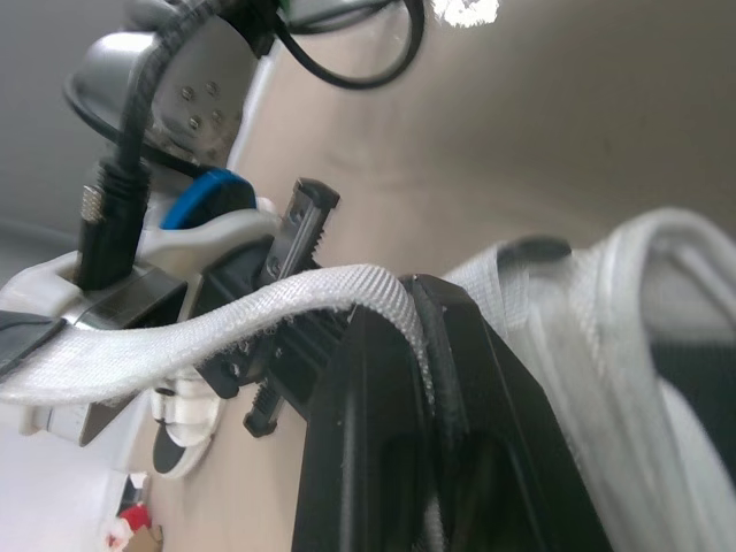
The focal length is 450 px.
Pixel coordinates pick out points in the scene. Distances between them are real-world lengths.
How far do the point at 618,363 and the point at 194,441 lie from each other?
34.5 cm

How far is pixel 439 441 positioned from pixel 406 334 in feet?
0.055

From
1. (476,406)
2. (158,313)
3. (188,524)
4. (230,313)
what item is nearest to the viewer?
(476,406)

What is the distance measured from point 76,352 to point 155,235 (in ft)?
0.189

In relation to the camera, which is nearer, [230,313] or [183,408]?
[230,313]

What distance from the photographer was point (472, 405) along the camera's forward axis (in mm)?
60

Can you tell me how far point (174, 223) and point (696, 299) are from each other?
6.38 inches

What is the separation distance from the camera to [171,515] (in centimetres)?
37.9

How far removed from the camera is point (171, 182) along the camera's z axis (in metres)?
0.195

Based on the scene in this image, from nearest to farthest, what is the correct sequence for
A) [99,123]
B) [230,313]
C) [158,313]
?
[230,313], [158,313], [99,123]

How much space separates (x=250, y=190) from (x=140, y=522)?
0.398m

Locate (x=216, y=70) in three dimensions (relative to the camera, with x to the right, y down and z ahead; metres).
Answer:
(-0.067, -0.088, 0.195)

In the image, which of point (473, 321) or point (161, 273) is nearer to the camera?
point (473, 321)

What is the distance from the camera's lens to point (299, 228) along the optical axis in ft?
0.485

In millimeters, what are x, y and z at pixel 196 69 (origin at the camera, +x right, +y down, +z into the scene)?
(-72, -85, 186)

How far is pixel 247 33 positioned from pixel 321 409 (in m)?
0.198

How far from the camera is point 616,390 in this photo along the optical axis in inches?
3.00

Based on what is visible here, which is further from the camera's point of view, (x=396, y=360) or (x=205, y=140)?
(x=205, y=140)

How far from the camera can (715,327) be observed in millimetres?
83

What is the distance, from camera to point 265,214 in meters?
0.189

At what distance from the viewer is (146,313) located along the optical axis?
0.418ft

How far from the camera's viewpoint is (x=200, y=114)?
7.73 inches

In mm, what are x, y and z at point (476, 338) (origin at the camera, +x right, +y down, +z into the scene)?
(16, 10, 68)
